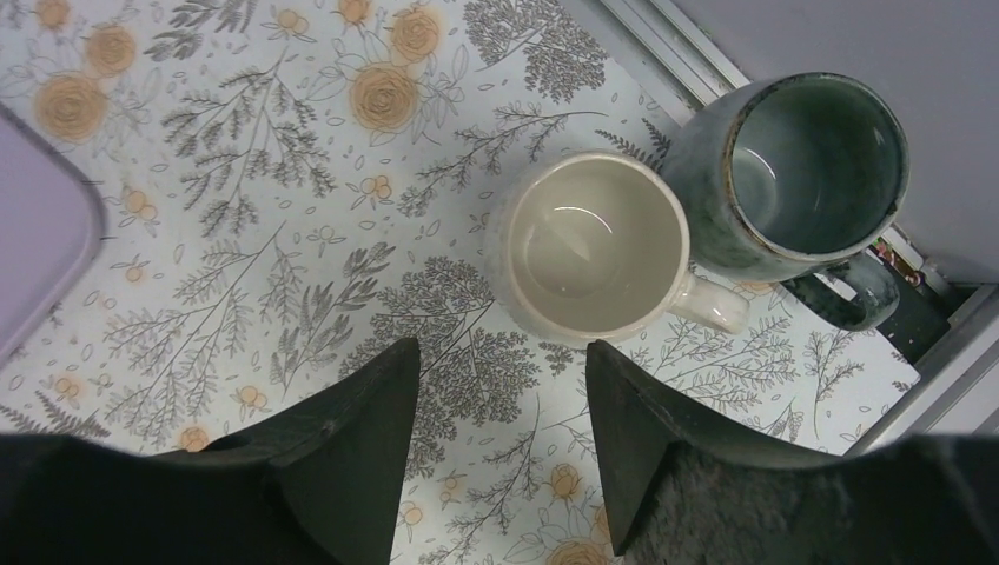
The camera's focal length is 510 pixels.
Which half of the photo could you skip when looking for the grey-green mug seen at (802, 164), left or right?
left
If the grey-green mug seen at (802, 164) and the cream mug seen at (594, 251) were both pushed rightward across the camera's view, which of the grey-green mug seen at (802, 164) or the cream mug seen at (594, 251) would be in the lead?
the grey-green mug
